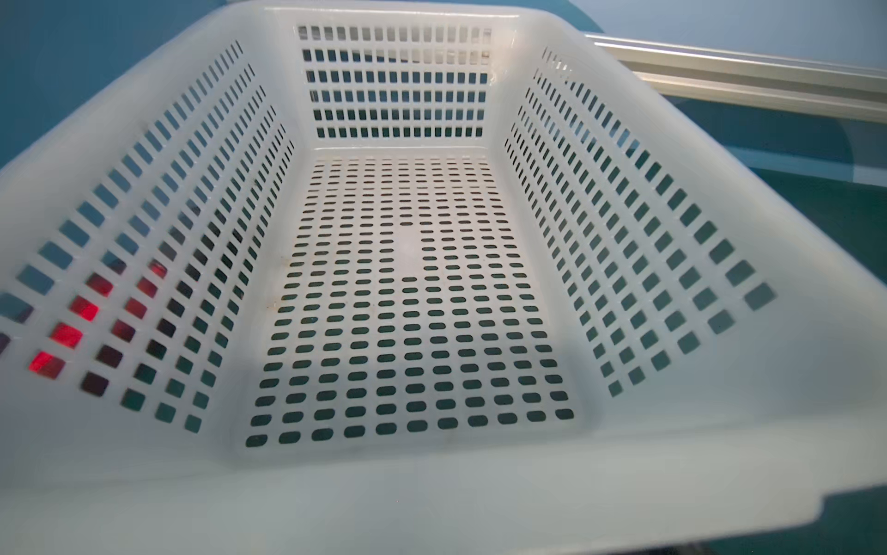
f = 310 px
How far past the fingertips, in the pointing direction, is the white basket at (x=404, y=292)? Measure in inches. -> about 5.2 inches
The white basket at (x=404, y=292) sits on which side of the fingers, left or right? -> left
